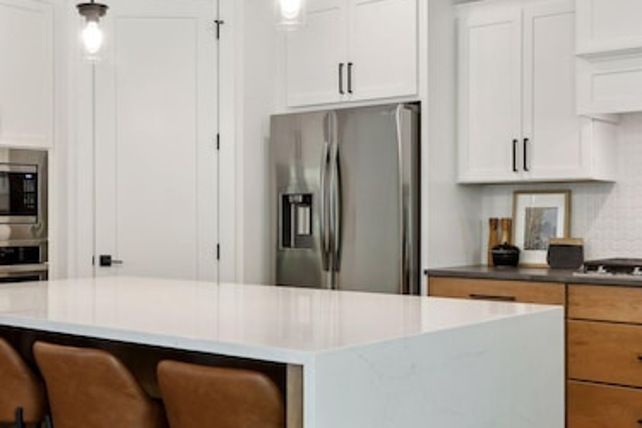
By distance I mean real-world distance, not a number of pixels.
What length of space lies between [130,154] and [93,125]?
0.25 meters

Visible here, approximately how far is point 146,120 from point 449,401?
10.6 feet

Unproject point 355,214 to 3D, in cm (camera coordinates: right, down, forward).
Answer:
(17, 0, 475)

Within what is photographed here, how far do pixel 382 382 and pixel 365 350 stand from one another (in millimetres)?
92

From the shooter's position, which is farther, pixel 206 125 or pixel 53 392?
pixel 206 125

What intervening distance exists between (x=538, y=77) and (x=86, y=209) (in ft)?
8.01

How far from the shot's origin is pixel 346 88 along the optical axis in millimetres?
4992

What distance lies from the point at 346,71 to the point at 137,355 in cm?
248

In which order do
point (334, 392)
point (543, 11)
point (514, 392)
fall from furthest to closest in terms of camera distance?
point (543, 11) → point (514, 392) → point (334, 392)

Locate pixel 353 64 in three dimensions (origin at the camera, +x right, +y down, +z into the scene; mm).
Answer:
(171, -796, 4971)

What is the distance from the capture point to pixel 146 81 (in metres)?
5.05

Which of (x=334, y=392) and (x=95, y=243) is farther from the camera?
(x=95, y=243)

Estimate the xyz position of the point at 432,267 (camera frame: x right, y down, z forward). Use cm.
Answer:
(56, 27, 473)

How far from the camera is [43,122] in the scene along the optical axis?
16.3ft

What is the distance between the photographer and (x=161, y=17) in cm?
503

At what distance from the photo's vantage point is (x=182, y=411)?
7.23 ft

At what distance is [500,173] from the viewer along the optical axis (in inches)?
188

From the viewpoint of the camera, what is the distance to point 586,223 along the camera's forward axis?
480cm

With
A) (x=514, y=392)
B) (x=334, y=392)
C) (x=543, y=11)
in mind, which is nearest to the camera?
(x=334, y=392)

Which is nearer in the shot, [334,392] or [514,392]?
[334,392]

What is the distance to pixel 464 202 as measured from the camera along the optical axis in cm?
501

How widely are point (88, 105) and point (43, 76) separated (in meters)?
0.29

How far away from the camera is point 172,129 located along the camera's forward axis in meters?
5.06
